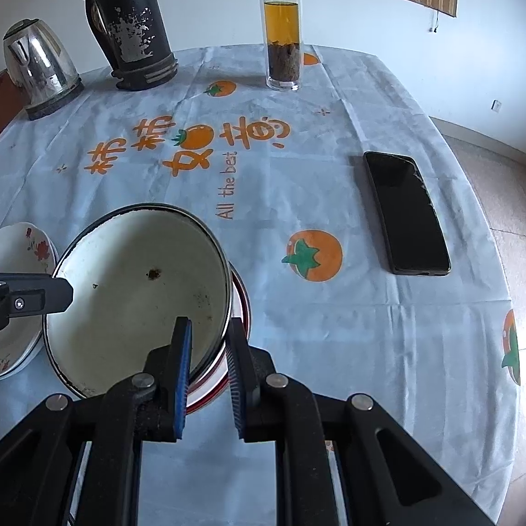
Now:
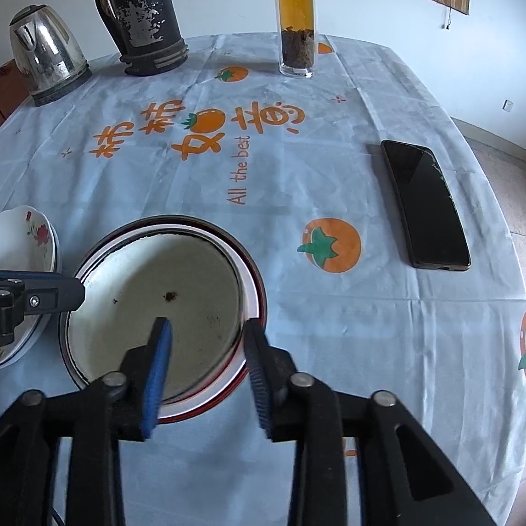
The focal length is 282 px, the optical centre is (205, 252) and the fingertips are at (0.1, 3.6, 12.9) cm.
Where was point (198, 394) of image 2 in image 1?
[192, 394]
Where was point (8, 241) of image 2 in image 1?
[9, 257]
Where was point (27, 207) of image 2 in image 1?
[27, 224]
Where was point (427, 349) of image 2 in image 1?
[407, 350]
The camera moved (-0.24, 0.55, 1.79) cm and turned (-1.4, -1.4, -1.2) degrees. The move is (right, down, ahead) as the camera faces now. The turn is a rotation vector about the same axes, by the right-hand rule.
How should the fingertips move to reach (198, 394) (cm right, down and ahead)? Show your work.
Match in image 1: (192, 394)
Lens distortion: too large to triangulate
Estimated depth ~ 11.4 cm
Right of the camera ~ -0.3 cm
Down from the camera ~ 6.3 cm
Offset = (right, down, depth) - fingertips = (-0.3, 6.3, 11.4) - (0.1, 3.6, 12.9) = (-0.4, 2.7, -1.5) cm
Would closing now pinch that exact spot? no
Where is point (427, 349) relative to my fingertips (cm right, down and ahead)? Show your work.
Match in image 1: (407, 350)
Lens distortion: too large to triangulate
Estimated depth ~ 15.9 cm
Right of the camera ~ 17.3 cm
Down from the camera ~ 7.5 cm
Offset = (right, down, depth) - fingertips = (17.3, 7.5, 15.9) - (0.1, 3.6, 12.9) = (17.2, 3.9, 3.0) cm
Would closing now pinch that exact spot? no
